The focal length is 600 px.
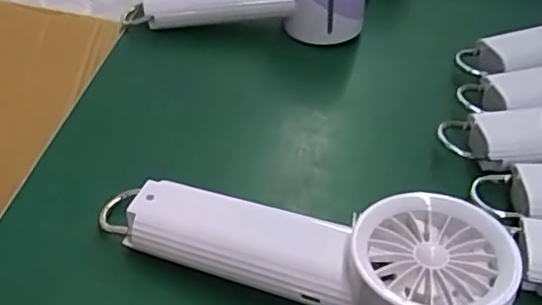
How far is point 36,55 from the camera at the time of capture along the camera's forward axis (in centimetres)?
51.1

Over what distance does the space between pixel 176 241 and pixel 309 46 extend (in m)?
0.251

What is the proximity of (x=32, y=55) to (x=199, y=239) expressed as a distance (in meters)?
0.316

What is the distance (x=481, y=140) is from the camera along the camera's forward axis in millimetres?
390

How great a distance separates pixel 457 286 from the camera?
25.0cm

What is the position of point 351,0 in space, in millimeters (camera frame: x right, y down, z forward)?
(59, -117, 471)

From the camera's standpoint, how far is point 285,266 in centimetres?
27.0

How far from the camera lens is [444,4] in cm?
57.1

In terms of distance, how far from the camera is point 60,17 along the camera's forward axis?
0.504 metres

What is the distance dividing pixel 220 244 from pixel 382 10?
34.6cm

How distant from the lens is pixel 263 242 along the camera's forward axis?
27.7cm

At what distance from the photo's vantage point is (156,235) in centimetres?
29.2

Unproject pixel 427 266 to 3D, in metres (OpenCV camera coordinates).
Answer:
(0.060, 0.045, 0.252)

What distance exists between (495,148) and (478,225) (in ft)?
0.427

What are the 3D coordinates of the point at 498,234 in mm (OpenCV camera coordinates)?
(90, 33, 259)

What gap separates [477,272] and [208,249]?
0.374 ft

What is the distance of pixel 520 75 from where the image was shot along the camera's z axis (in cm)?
43.5
